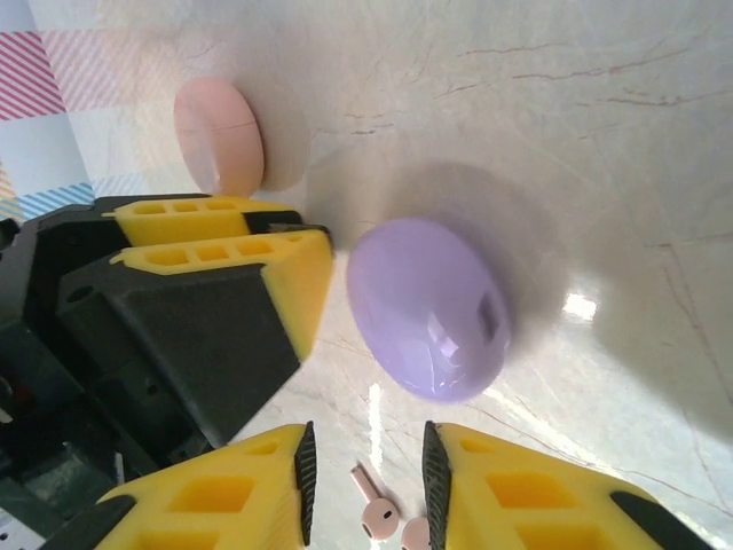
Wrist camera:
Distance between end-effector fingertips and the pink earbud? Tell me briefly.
Distance is 12.2cm.
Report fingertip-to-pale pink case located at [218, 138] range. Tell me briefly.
12.4cm in a straight line.
